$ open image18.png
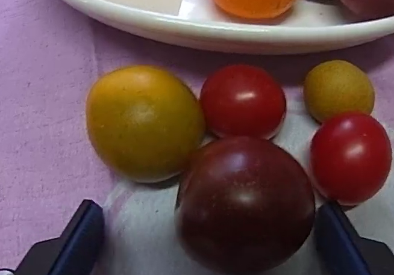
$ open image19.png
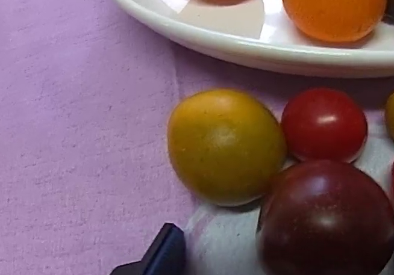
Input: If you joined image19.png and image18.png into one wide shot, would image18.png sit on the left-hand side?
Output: no
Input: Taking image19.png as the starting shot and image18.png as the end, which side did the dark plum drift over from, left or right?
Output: right
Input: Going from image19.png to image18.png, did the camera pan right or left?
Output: right
